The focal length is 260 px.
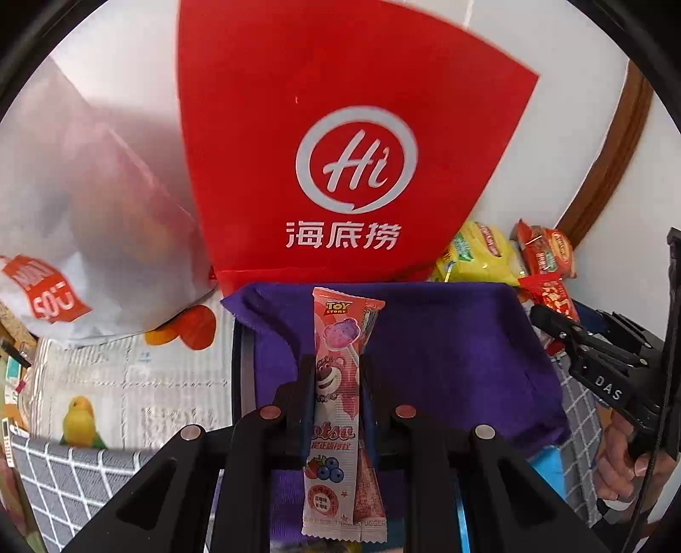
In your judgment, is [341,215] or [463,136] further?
[341,215]

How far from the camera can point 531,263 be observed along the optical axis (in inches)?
14.69

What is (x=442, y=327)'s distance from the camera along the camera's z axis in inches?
10.84

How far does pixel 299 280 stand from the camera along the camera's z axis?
24.4 cm

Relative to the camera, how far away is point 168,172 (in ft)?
0.734

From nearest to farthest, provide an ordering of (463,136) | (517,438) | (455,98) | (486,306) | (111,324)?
(455,98), (463,136), (111,324), (517,438), (486,306)

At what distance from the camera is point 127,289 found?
6.32 inches

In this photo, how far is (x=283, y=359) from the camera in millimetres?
220

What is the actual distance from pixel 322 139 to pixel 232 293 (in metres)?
0.165

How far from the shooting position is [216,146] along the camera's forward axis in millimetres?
127

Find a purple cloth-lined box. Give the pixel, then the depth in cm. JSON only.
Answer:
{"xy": [447, 353], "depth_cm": 25.7}

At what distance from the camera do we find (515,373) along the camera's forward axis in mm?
247

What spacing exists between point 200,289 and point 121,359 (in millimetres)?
118

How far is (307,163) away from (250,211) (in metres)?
0.054

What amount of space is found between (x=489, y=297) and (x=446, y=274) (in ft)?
0.226

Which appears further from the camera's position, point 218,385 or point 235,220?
point 218,385

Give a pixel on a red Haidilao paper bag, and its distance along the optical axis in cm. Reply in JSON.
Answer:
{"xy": [341, 149], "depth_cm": 14.8}

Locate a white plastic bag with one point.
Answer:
(77, 204)

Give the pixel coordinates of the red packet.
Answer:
(553, 298)

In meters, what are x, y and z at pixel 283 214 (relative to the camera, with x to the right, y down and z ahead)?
(-0.039, -0.060, 0.184)

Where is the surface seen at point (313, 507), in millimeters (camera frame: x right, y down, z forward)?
(-9, 84, 79)
